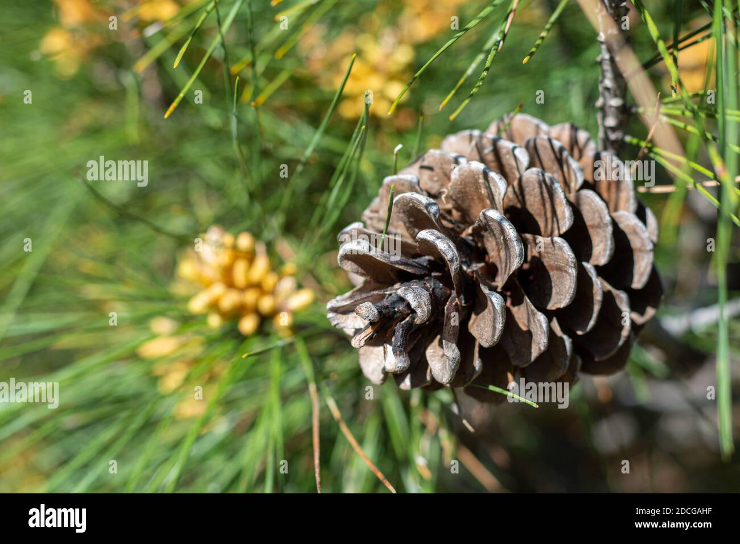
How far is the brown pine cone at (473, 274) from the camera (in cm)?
33.2
